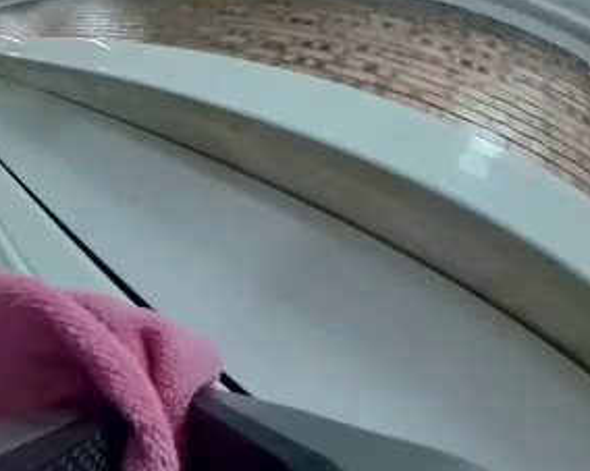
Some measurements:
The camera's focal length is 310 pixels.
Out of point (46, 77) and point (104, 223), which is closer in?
When point (46, 77) and point (104, 223) are compared by distance to the camera, the closer is point (104, 223).
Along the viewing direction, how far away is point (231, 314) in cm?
The distance between the lens and point (231, 314) is 13.2 cm.
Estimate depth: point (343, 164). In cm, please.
Point (343, 164) is at a depth of 13.3 cm.
